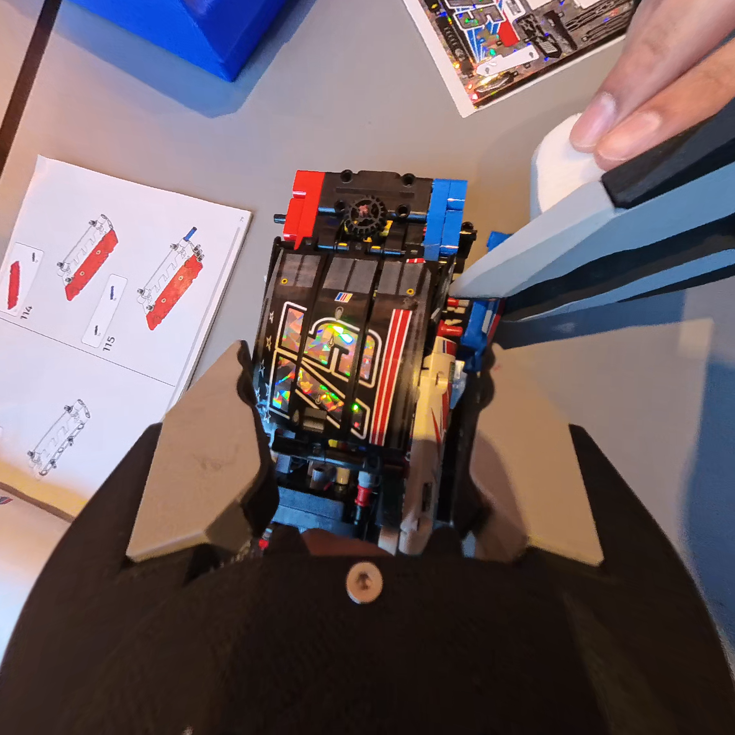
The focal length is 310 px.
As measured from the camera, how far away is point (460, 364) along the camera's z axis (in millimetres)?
140

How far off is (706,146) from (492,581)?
11.3 centimetres

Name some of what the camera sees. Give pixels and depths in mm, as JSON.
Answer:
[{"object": "blue side panel", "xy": [477, 338], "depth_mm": 138}, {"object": "printed picture sheet", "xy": [517, 43], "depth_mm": 202}, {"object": "blue box", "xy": [191, 31], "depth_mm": 197}, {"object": "open instruction booklet", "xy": [111, 302], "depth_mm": 228}, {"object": "lego car model", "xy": [338, 358], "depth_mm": 130}, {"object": "grey table", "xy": [338, 119], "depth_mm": 218}]

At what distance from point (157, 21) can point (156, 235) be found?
5.57 inches

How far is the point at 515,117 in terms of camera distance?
0.648 feet

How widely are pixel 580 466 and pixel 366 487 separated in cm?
8.5

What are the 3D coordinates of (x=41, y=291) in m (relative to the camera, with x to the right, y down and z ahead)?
(-0.252, -0.059, 0.238)

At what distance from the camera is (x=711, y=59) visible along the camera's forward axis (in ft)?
0.272

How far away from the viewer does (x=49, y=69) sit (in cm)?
26.8

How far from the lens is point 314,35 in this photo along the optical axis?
0.229 m

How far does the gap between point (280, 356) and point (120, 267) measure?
189mm

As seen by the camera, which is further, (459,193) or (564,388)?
(564,388)

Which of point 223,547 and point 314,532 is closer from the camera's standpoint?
point 223,547

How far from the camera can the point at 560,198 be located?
112mm

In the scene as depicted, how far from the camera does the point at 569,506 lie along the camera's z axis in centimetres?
6.5

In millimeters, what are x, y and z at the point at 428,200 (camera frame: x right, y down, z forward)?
(29, -80, 148)

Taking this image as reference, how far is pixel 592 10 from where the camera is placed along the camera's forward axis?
197 millimetres

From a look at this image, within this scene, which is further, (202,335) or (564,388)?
(202,335)
